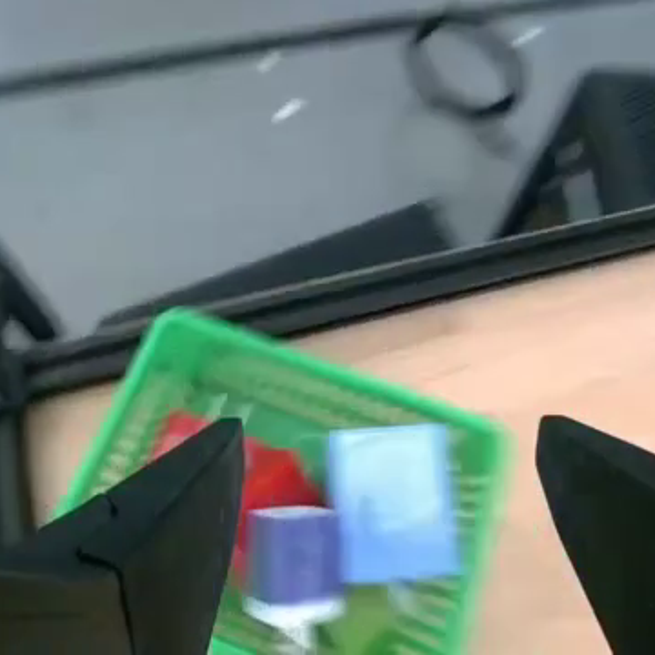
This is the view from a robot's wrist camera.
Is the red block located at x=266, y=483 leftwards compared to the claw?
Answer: yes
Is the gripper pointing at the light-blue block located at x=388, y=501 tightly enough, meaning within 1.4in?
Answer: no
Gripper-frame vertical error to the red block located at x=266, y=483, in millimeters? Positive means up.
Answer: -75
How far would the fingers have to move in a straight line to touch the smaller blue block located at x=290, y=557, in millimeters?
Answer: 106
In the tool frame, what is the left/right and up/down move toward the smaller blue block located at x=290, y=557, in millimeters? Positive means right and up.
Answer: [-25, -82]
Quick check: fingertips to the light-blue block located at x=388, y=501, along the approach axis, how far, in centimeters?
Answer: 8.5
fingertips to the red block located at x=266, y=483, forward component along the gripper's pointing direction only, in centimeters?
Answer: 9.6
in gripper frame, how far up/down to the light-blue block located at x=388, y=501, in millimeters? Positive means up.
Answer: -75
